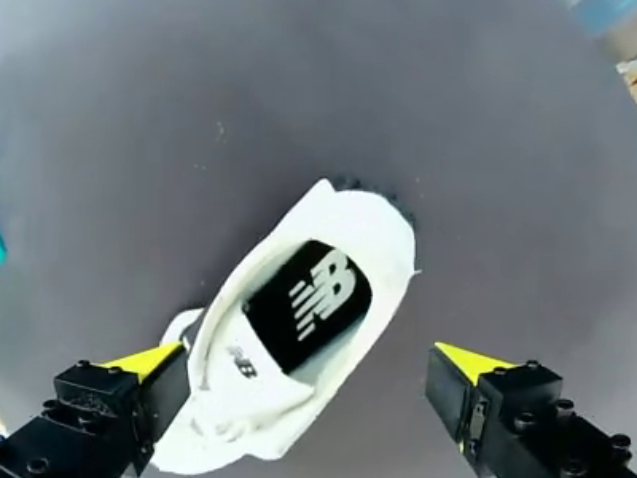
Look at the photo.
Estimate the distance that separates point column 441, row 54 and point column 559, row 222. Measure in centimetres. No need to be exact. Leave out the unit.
17

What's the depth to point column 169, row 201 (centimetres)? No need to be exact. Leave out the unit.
25

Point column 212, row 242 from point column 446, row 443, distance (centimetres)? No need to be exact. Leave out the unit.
27

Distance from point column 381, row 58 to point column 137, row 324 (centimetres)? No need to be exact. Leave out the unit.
30

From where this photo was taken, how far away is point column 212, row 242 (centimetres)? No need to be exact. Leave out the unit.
25

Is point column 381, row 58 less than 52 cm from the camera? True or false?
true

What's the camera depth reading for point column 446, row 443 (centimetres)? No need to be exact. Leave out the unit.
26

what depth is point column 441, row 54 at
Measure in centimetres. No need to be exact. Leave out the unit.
22

